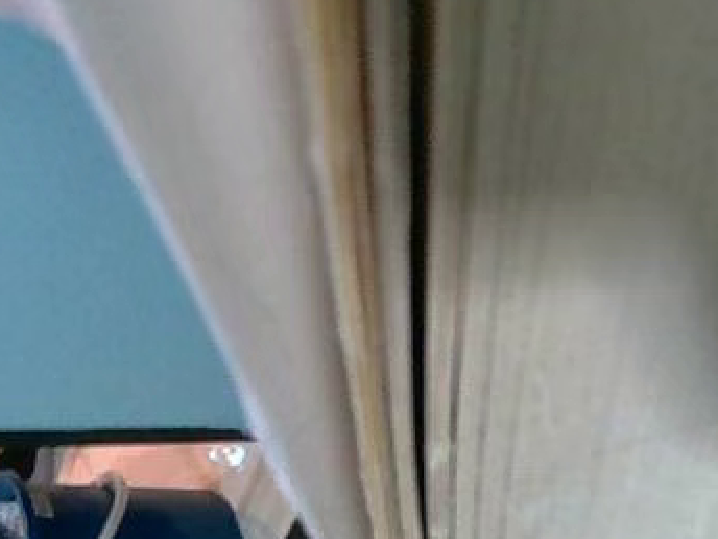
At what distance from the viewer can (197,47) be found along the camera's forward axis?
4.7cm

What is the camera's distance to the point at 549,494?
2.21 inches

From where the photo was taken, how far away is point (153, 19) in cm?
4.6

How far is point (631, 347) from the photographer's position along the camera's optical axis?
0.178 ft

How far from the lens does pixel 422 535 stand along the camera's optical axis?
0.186 feet

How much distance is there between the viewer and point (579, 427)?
0.181 feet

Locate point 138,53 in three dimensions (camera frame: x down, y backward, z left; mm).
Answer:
(-12, -48, 12)

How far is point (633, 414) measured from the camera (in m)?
0.055

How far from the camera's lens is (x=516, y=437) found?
5.5 cm

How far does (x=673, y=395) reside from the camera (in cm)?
5.5
